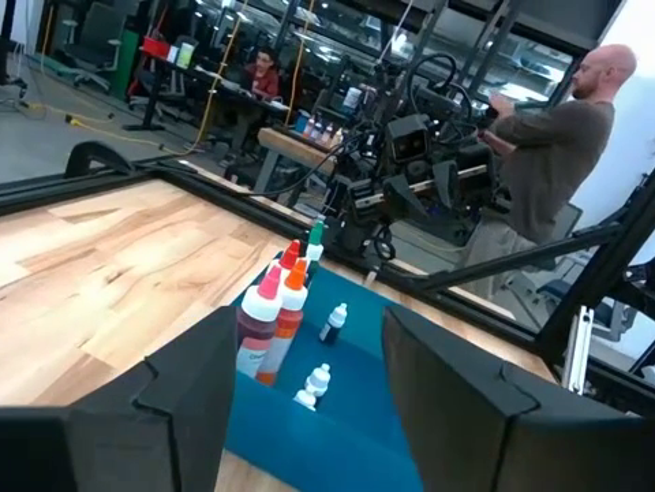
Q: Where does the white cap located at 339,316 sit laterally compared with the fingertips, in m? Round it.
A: right 0.06 metres
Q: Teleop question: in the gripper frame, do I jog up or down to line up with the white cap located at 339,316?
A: down
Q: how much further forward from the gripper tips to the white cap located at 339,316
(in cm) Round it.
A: 33 centimetres
